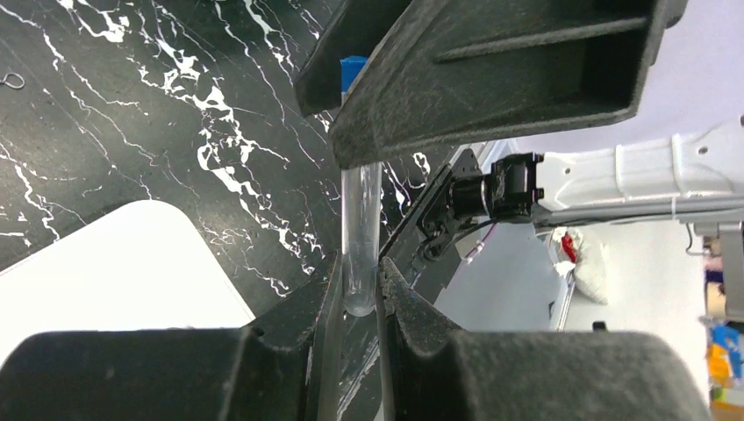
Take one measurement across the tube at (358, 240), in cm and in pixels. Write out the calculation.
True size ≈ 1.2 cm
Opposite edges: (342, 240), (378, 240)
Size in the image = 378 − 342 = 36 px
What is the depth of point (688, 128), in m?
0.614
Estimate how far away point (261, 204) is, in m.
0.352
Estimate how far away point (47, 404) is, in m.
0.030
